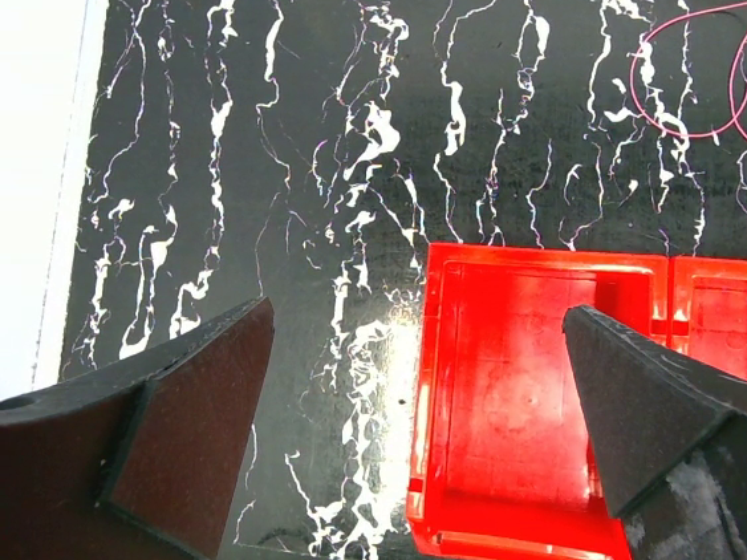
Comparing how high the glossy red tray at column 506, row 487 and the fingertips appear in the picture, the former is lower.
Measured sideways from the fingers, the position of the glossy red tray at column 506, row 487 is 52 millimetres to the right.
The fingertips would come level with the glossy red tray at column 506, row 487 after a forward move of 14 millimetres.
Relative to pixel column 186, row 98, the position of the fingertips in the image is lower.
